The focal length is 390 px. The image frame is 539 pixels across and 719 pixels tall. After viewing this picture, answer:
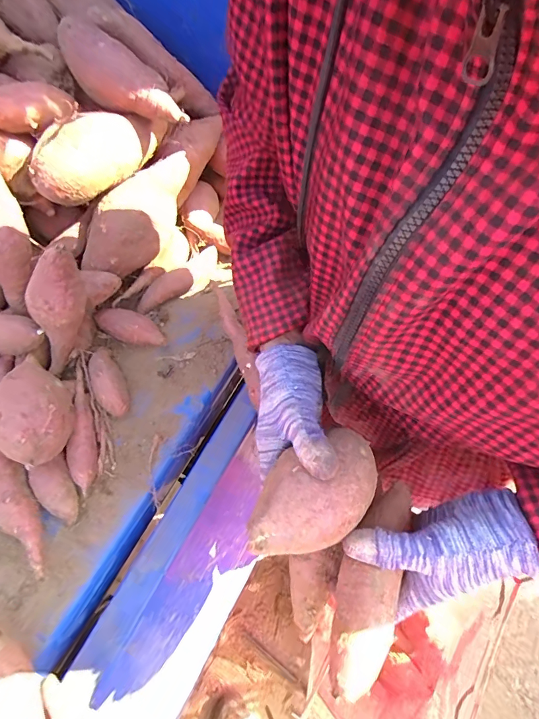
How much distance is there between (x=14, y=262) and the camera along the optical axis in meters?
0.436

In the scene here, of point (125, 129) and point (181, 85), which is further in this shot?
point (181, 85)

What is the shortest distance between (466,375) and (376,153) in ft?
0.426

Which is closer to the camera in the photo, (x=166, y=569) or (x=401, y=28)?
(x=401, y=28)

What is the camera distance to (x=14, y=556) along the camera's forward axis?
0.416 m

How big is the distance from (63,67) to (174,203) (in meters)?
0.194

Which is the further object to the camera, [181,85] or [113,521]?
[181,85]

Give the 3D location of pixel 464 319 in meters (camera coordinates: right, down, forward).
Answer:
(0.100, -0.021, 0.200)

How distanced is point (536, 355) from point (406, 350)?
0.071 meters

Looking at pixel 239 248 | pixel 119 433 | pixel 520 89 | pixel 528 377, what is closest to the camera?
pixel 520 89

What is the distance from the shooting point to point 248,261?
341 mm

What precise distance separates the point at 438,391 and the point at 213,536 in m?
0.376

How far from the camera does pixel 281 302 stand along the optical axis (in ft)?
1.109

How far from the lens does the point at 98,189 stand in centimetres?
45.7

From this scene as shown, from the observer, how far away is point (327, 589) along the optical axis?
31.4cm

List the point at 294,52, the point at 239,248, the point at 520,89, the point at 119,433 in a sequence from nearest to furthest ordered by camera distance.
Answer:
the point at 520,89
the point at 294,52
the point at 239,248
the point at 119,433

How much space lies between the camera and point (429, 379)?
0.253 metres

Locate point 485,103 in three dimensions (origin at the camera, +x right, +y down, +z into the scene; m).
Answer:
(0.081, -0.097, 0.147)

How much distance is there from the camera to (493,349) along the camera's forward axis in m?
0.197

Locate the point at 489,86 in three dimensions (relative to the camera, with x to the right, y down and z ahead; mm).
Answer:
(80, -100, 142)

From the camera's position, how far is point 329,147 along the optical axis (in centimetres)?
20.5

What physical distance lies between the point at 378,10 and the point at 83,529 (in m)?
0.491

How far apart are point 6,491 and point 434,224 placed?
461 mm
